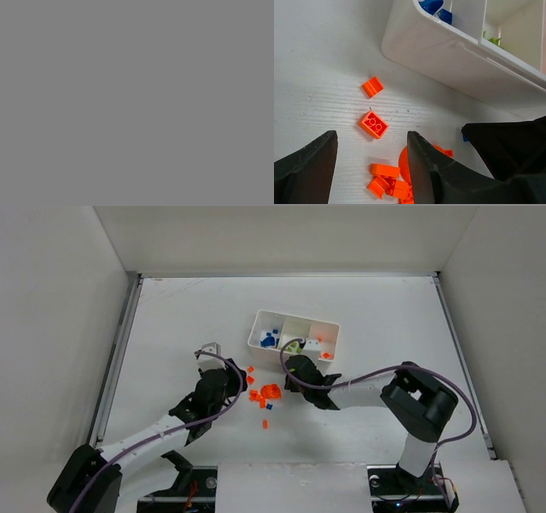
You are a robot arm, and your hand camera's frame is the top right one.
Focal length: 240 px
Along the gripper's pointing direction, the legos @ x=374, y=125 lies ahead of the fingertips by 0.052 metres.
